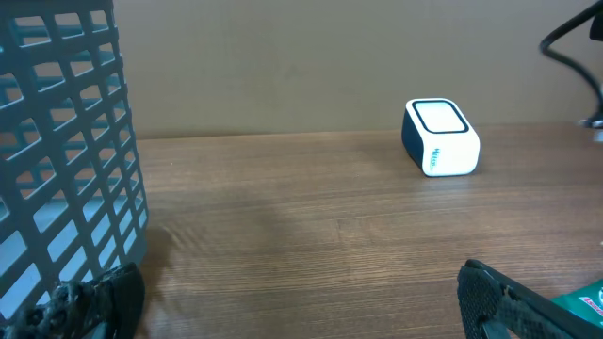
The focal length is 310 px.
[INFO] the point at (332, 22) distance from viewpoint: 0.533 metres
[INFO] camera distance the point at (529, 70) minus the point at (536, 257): 0.274 metres
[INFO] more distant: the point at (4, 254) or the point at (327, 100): the point at (327, 100)
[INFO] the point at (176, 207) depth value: 0.411 metres
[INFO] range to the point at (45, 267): 0.171 metres
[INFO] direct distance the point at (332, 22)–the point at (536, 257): 0.456 metres
